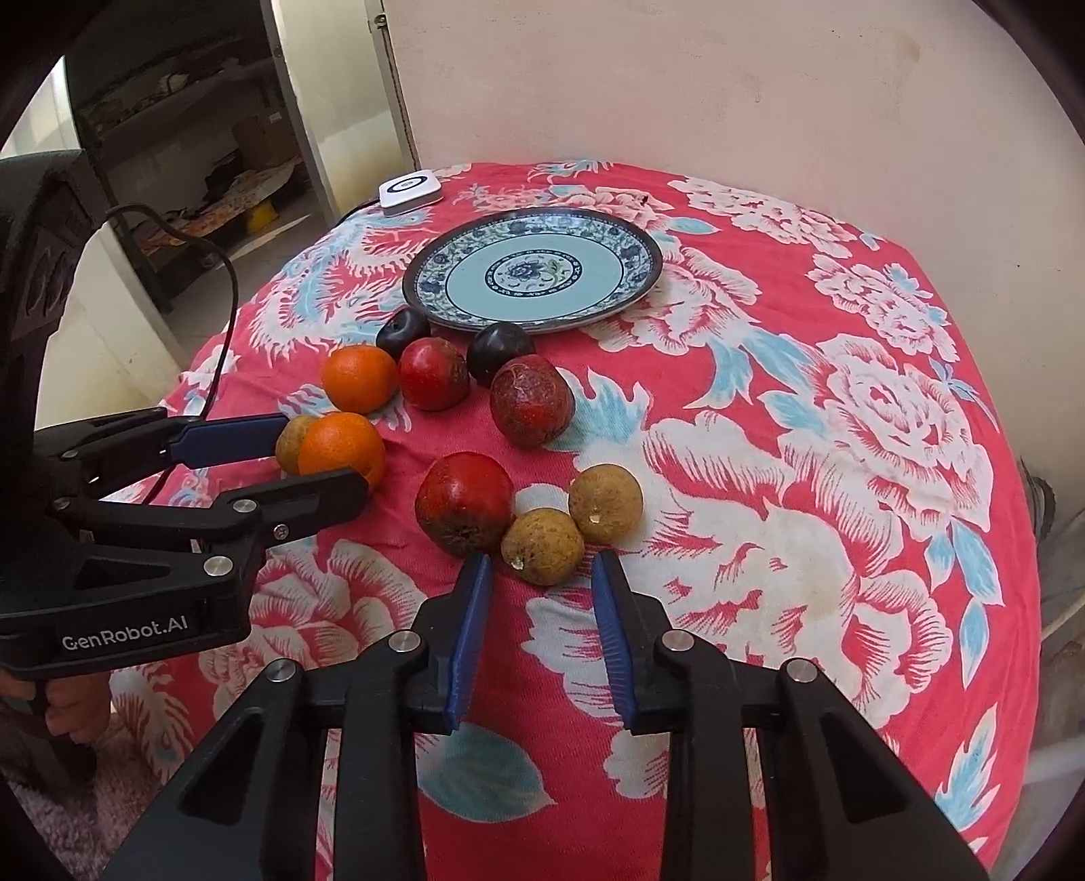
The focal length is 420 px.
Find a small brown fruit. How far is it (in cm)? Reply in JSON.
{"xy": [540, 545], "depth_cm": 11.6}
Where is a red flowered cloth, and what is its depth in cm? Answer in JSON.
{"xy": [793, 399], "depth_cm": 16.1}
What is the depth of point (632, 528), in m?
0.13
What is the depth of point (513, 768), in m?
0.10
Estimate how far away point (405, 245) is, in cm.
27.6
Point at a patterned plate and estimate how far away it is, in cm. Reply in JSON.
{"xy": [544, 270], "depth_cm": 22.8}
